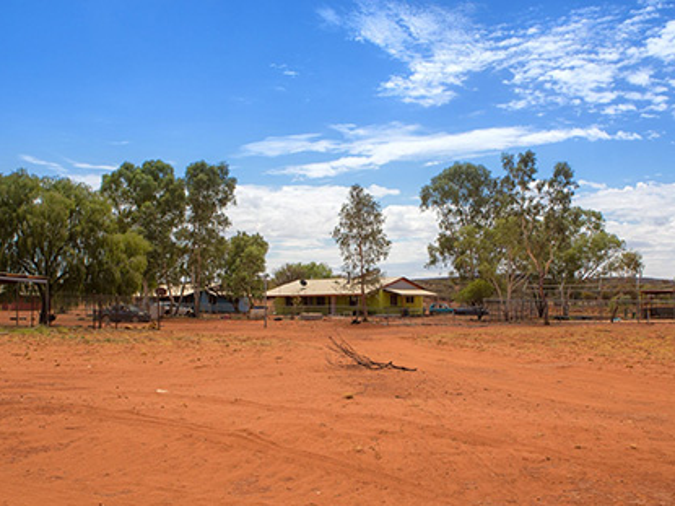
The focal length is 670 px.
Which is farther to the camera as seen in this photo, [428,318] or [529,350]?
[428,318]

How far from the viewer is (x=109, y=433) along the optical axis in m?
9.17

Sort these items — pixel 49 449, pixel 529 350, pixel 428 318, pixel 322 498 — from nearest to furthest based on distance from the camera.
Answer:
pixel 322 498
pixel 49 449
pixel 529 350
pixel 428 318

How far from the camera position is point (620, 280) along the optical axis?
2532 inches

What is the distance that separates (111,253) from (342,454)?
38.5m

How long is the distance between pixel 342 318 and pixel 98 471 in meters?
51.3

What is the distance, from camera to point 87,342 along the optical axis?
2541cm

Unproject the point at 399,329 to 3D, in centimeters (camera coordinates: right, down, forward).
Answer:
(394, 486, 4269)

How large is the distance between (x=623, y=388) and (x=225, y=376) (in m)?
8.58

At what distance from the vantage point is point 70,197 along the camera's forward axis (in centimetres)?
4324

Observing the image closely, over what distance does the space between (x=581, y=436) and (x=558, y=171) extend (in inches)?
1577

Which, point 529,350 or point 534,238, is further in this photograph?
point 534,238

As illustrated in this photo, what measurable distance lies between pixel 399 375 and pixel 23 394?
7637 millimetres

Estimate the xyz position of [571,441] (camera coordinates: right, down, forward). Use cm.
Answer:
(304, 245, 865)

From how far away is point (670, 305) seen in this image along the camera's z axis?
53.9m

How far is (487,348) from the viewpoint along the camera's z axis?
78.0 ft

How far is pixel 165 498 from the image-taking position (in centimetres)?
665

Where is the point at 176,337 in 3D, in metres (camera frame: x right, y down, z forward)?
(-6.96, 3.66, 29.33)

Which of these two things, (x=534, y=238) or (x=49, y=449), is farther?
(x=534, y=238)

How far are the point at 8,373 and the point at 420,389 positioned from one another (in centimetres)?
928

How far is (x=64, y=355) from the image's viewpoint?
20.0 m

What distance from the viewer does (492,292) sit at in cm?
6411

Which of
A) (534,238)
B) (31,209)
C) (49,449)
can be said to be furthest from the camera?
(534,238)
